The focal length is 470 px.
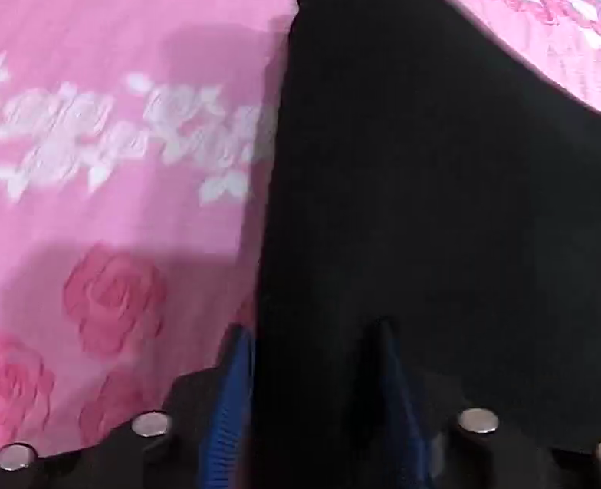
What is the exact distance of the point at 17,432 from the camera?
4.69 inches

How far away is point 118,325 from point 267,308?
52 millimetres

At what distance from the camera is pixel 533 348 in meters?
0.144

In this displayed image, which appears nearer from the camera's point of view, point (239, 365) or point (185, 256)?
point (239, 365)

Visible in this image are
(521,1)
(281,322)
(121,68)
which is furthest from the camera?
(521,1)

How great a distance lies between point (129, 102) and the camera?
186 millimetres

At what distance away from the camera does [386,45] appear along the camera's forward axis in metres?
0.169

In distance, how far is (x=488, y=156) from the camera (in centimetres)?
16.2

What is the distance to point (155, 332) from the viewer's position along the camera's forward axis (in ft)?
0.483

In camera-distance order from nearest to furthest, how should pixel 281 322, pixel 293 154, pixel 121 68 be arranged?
1. pixel 281 322
2. pixel 293 154
3. pixel 121 68

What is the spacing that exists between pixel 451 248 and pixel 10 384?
5.89 inches

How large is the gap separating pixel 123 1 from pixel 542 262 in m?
0.236

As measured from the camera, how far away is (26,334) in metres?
0.134

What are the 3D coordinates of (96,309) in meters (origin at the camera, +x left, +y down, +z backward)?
(0.067, 0.022, -0.145)

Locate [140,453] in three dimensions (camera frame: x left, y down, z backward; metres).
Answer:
(0.027, 0.035, -0.070)

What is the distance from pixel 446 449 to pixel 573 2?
491 mm

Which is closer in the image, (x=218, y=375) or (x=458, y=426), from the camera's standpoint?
(x=458, y=426)

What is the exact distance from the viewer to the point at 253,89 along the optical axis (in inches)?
8.14

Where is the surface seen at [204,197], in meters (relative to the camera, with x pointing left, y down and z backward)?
(0.036, -0.017, -0.175)

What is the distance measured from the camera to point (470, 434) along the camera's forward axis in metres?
0.073

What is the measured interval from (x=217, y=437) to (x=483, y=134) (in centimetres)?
14.0

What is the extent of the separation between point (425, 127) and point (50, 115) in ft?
0.494

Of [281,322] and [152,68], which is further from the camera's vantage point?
[152,68]
